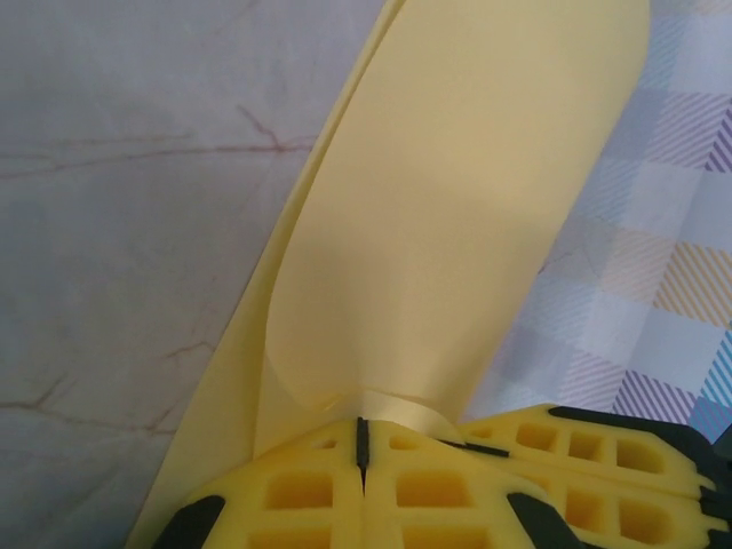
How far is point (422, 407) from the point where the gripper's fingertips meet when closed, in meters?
0.03

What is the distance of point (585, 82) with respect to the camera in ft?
0.44

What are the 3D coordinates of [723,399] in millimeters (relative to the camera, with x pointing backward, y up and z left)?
(-514, -143, -421)

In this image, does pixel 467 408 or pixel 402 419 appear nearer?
pixel 402 419

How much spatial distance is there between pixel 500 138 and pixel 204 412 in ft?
0.29

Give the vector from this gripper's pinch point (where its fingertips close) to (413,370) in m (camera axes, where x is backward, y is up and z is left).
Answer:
(-0.016, 0.013, -0.012)

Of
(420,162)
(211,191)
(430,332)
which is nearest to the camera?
(211,191)

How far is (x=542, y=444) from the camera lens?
0.12 m

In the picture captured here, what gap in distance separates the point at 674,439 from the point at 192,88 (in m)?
0.13

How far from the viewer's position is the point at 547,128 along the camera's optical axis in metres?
0.12

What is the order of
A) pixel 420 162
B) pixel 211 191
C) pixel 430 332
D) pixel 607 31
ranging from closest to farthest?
1. pixel 211 191
2. pixel 420 162
3. pixel 430 332
4. pixel 607 31

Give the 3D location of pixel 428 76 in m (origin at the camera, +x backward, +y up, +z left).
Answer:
(-0.078, 0.035, -0.012)

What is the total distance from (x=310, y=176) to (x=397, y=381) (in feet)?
0.19

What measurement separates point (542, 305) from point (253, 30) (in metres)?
0.15

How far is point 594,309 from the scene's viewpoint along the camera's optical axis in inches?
10.14

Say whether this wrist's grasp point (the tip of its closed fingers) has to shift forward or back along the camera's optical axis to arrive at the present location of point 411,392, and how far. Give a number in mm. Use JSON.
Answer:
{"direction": "forward", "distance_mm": 19}

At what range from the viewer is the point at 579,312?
0.757 feet

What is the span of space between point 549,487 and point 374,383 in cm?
4.9

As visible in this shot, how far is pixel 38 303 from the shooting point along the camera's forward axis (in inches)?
1.69

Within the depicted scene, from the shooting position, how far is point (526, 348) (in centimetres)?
17.5

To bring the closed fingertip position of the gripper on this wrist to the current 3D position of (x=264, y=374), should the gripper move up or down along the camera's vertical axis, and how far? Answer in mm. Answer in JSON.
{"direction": "up", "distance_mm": 20}

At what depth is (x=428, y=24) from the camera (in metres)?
0.07

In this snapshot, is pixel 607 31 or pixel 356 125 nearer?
pixel 356 125

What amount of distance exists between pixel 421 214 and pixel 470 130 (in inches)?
0.87

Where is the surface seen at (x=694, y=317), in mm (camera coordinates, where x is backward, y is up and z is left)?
(-524, -49, -396)

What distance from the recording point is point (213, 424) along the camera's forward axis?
0.07 metres

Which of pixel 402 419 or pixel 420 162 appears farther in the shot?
pixel 402 419
